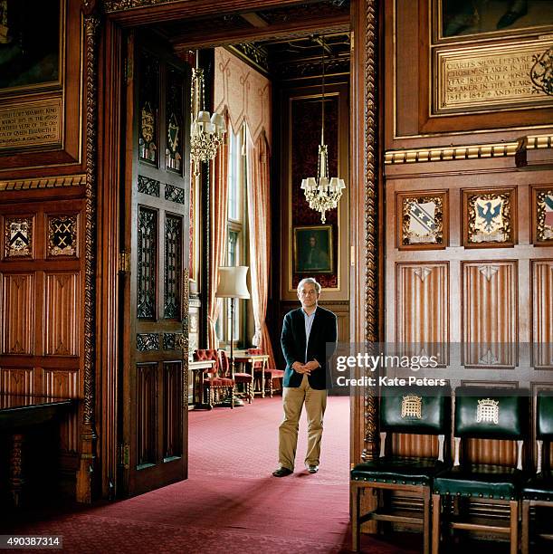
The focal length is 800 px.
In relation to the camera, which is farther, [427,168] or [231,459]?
[231,459]

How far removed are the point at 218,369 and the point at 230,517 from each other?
684 centimetres

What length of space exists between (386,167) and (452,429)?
5.76 feet

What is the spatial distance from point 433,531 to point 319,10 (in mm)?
4117

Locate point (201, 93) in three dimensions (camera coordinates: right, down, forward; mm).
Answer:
(-1153, -2813, 12266)

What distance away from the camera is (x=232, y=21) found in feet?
21.5

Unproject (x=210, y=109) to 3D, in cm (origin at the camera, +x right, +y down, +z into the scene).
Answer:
(-108, -273, 1308)

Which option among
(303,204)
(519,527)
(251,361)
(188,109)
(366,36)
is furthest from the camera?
(303,204)

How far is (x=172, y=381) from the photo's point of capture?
21.5 ft

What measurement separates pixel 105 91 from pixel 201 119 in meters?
3.81

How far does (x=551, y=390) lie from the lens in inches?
190

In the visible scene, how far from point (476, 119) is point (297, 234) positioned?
1054 cm

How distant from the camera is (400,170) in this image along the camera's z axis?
5.23 m

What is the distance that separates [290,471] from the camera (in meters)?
6.93

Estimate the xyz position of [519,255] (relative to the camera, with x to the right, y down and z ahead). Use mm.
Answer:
(1501, -131, 4926)

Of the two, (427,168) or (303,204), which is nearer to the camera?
(427,168)

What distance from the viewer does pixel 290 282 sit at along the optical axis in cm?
1562

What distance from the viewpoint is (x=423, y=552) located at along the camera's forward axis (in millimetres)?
4617

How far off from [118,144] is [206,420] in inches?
209

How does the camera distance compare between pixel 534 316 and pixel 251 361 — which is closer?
pixel 534 316

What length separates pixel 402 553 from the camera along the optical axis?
15.1 feet

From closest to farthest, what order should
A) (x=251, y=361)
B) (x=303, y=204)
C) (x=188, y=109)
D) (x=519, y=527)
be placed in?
1. (x=519, y=527)
2. (x=188, y=109)
3. (x=251, y=361)
4. (x=303, y=204)

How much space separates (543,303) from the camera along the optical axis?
4.88m
